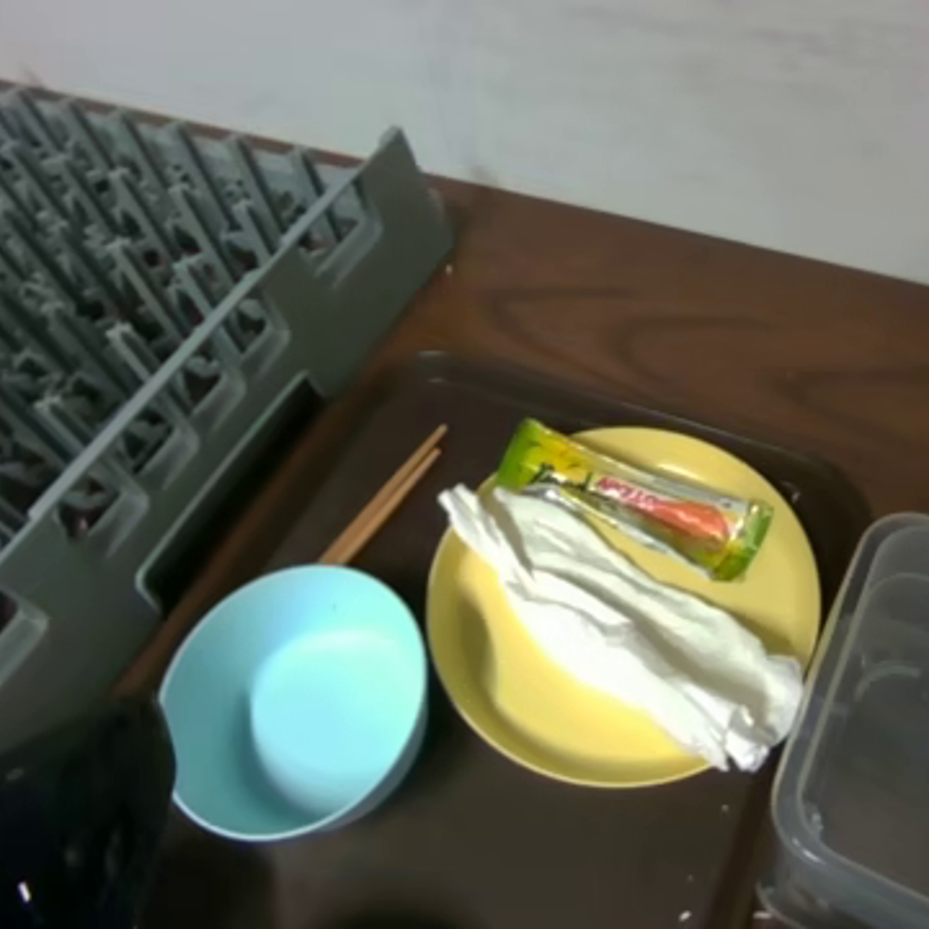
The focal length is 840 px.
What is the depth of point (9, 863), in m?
0.070
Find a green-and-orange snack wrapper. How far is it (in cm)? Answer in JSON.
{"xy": [703, 525], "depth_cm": 42.1}
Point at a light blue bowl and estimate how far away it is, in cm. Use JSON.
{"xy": [298, 672], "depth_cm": 41.0}
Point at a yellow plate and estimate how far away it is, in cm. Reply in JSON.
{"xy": [566, 731], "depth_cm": 37.8}
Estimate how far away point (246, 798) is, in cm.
36.7
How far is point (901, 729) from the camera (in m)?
0.363
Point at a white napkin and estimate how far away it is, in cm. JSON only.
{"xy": [641, 641], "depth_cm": 37.1}
